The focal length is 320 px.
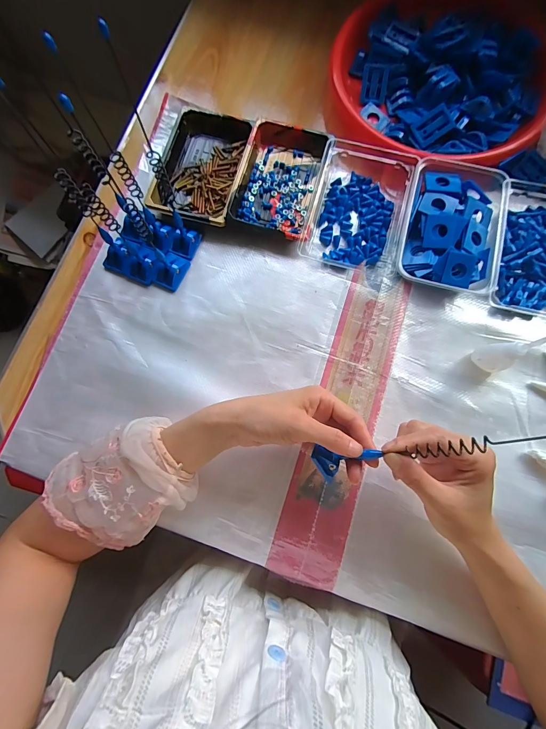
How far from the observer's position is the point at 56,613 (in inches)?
11.03

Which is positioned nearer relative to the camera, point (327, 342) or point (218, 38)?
point (327, 342)

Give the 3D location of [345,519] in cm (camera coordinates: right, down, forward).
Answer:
(7.8, 16.7, 34.7)

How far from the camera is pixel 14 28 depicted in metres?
0.910

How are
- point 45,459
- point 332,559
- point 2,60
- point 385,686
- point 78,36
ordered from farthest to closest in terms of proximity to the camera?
1. point 78,36
2. point 2,60
3. point 45,459
4. point 332,559
5. point 385,686

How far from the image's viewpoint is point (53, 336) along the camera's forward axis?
40.4 cm

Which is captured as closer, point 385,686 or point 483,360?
point 385,686

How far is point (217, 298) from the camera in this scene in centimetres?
40.8

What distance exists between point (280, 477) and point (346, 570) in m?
0.115

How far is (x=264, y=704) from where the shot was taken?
0.234 meters

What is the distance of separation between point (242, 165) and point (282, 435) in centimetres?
35.9

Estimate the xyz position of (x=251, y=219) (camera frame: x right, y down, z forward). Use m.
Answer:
(-0.029, -0.192, 0.426)

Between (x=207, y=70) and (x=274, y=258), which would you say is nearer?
(x=274, y=258)

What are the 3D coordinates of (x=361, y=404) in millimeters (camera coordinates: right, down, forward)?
(103, 47, 375)

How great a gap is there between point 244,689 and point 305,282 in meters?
0.396

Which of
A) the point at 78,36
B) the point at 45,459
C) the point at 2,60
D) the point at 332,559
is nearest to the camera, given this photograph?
the point at 332,559

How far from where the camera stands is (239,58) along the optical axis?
0.492 metres

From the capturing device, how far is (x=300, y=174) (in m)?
0.442

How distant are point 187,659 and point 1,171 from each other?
1.260m

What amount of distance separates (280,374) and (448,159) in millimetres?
343

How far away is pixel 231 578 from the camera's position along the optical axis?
358 millimetres

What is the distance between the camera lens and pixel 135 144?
1.589 ft

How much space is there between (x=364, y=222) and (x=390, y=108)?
19.0 cm
